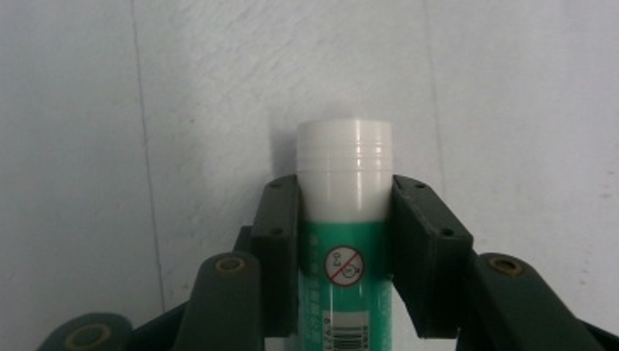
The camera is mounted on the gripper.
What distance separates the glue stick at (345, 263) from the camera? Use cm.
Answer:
About 8.6 cm.
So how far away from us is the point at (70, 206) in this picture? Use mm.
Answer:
Estimated at 106 mm.
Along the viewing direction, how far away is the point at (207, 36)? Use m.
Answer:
Roughly 0.115 m.
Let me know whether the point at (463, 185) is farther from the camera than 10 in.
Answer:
No
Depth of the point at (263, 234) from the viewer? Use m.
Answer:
That's 0.073 m.
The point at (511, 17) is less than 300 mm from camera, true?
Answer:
Yes
